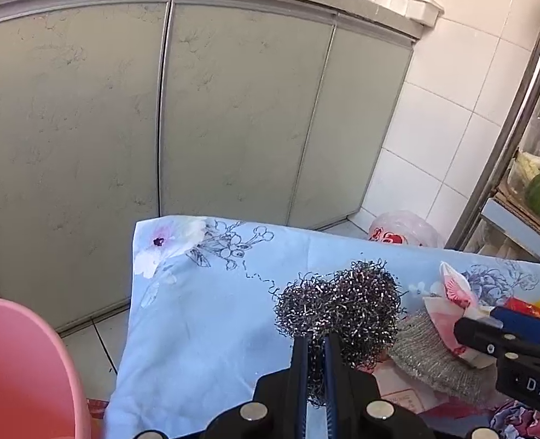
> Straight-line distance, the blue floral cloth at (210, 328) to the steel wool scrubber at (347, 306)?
~5.1 inches
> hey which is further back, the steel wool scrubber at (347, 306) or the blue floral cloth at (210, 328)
the blue floral cloth
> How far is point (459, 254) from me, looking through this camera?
~13.5 inches
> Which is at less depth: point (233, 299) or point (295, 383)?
point (295, 383)
